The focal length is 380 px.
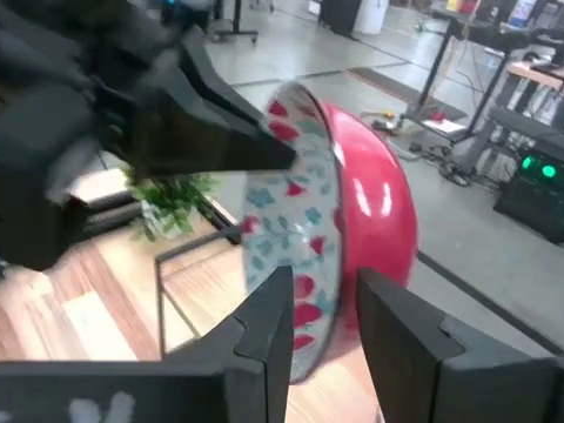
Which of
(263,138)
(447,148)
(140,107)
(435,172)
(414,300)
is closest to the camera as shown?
(414,300)

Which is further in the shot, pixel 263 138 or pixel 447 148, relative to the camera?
pixel 447 148

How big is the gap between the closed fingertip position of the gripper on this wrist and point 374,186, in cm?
3.2

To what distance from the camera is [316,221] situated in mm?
203

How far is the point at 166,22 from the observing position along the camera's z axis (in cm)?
20.3

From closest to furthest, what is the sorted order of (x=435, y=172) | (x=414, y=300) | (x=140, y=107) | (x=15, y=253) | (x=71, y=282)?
(x=414, y=300) → (x=15, y=253) → (x=140, y=107) → (x=71, y=282) → (x=435, y=172)

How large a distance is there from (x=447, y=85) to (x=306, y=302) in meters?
4.24

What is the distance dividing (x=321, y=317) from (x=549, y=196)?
2834 mm

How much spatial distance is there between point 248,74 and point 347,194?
13.582 feet

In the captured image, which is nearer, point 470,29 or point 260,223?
point 260,223

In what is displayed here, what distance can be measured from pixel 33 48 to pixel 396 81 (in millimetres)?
4788

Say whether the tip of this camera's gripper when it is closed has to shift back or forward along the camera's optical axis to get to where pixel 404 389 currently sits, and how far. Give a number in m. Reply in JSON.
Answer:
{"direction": "back", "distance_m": 0.037}

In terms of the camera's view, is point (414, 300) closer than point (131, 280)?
Yes

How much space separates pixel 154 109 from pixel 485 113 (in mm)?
3659

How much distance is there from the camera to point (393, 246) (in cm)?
11.6

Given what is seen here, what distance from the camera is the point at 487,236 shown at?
241.2 cm

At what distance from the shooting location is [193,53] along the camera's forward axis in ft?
0.62

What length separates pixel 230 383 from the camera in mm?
38

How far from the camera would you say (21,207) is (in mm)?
116

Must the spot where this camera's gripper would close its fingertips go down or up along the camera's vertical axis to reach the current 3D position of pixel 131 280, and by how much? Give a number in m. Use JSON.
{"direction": "down", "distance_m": 0.084}

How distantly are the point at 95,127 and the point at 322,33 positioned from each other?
242.46 inches

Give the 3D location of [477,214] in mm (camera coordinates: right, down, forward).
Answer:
(1353, 21, 2599)

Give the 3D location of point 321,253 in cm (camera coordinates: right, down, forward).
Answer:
(2.1, 2.2, 20.1)

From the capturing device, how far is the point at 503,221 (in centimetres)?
258.2

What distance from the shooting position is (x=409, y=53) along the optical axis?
532.0cm

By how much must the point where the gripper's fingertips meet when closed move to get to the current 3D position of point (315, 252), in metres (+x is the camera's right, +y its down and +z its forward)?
(0.006, 0.002, 0.094)

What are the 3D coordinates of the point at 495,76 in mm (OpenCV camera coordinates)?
(1629, -1027, 2865)
